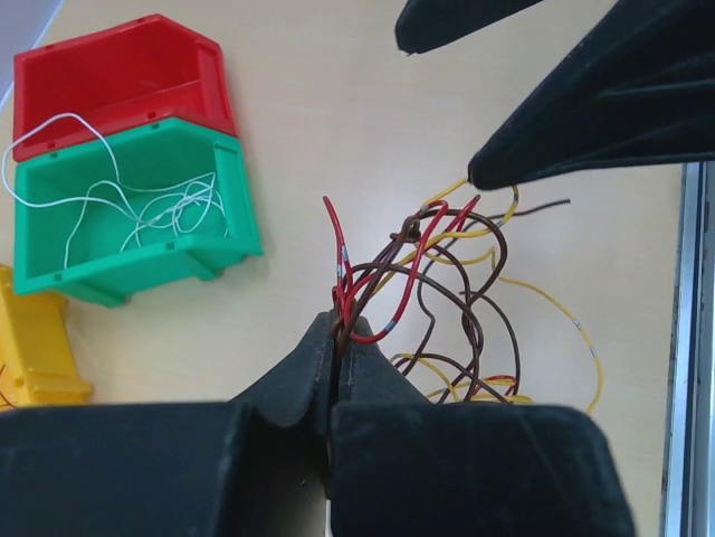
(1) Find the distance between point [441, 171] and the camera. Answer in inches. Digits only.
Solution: 16.3
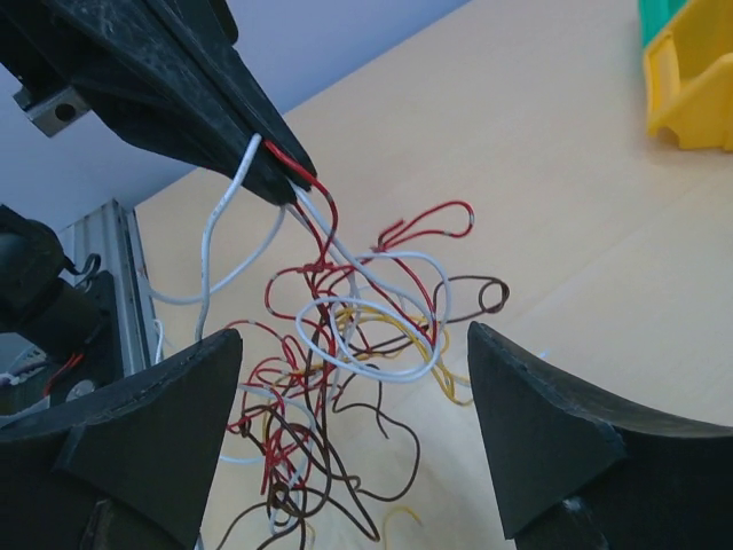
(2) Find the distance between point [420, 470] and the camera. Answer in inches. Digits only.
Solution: 10.5
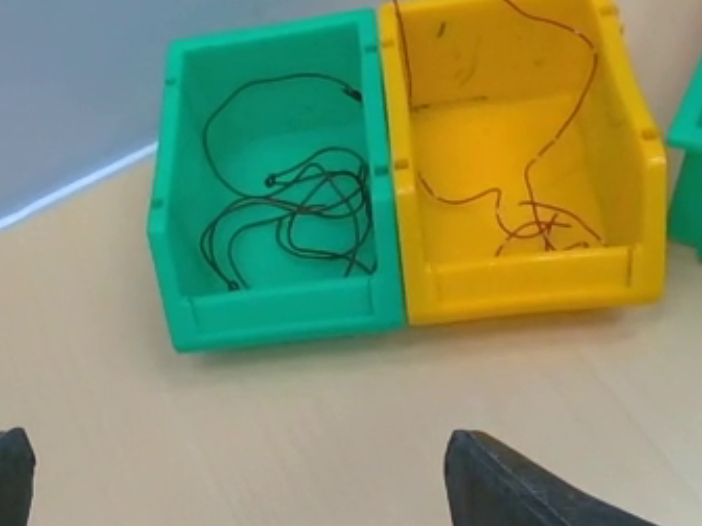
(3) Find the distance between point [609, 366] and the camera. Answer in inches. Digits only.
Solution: 16.1
